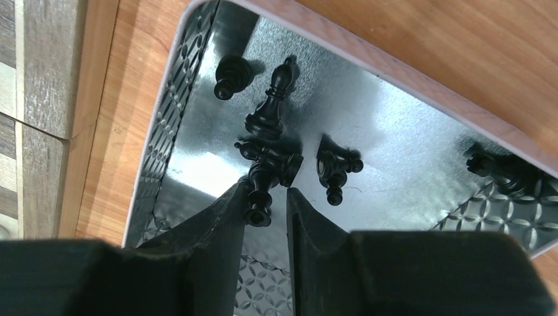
### what depth is the surface at (259, 85) at
1: 13.9 cm
2: 9.3 cm
1: 13.9 cm

### what is distance of the surface at (28, 162) to the camera
1: 15.3 cm
2: 24.6 cm
3: 39.5 cm
1: 15.3 cm

### Find the distance between the surface at (460, 144) and the surface at (484, 76).
1: 16.2 cm
2: 3.5 cm
3: 7.6 cm
2: 3.5 cm

